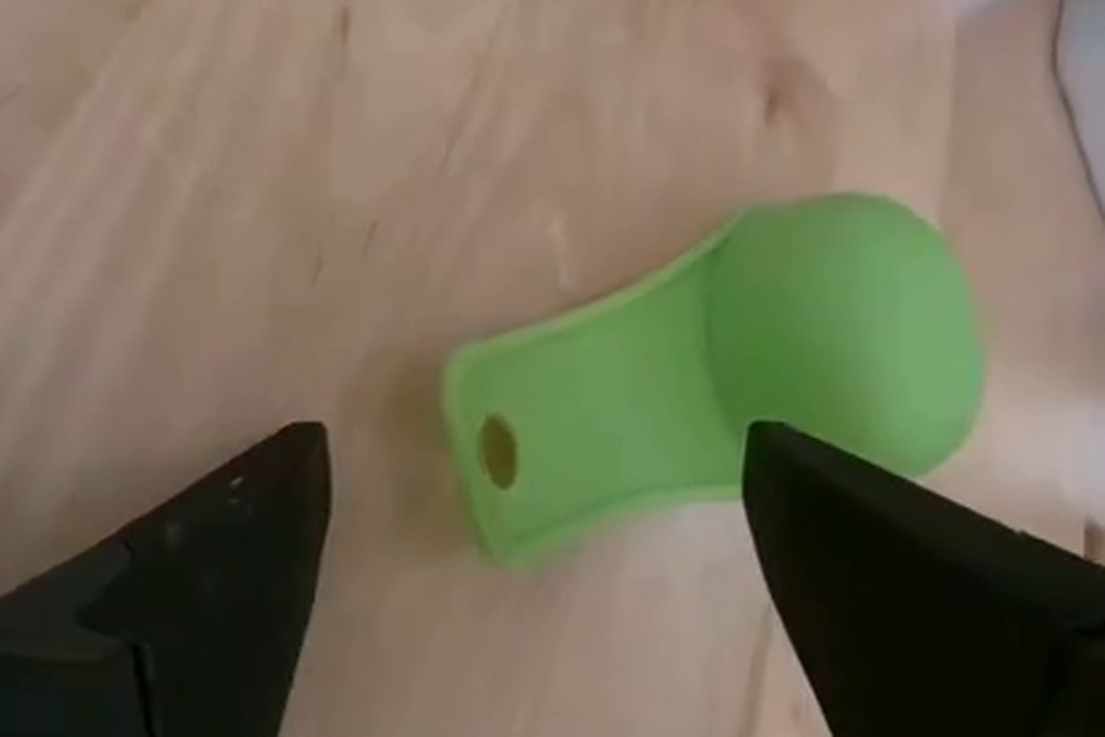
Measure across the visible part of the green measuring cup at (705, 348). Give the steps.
Actual size ≈ 4.2 cm
Edges: (685, 258), (738, 495)
Size in the image = √((738 − 685)² + (495 − 258)²) = 243 px
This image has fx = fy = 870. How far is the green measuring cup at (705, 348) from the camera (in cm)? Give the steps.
Distance from the camera = focal length × actual size ÷ size in the image = 870 × 4.2 ÷ 243 = 15.0 cm
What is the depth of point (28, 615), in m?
0.062
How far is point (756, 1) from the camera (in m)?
0.186
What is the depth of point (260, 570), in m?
0.085
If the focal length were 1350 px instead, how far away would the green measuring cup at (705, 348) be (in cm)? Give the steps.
Distance from the camera = focal length × actual size ÷ size in the image = 1350 × 4.2 ÷ 243 = 23.3 cm
